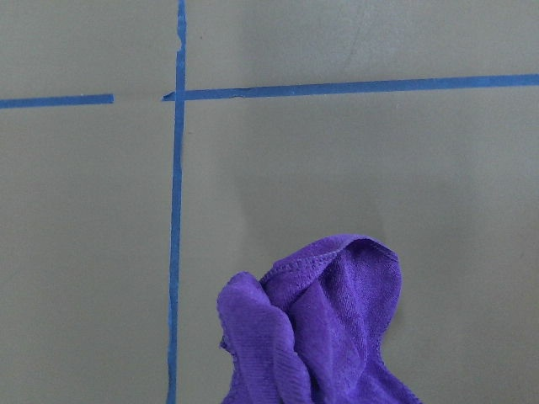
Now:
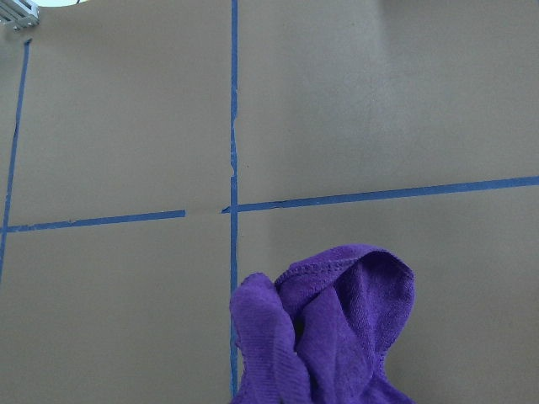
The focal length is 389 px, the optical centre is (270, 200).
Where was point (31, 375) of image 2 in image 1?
out of view
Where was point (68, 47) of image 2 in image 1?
out of view
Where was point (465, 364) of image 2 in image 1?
[460, 301]
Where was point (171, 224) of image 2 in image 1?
[93, 113]
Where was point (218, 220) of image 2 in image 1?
[158, 111]
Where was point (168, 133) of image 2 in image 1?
out of view
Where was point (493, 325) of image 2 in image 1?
[500, 256]
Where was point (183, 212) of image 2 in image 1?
[110, 97]
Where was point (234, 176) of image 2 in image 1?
[182, 50]
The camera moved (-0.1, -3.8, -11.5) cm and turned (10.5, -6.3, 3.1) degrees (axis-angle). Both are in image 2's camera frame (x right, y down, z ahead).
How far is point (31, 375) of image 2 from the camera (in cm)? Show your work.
Match in image 1: out of view, so can't triangulate
Depth ≈ 55.2 cm
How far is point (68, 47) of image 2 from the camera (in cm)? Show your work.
Match in image 1: out of view, so can't triangulate
Depth ≈ 67.3 cm
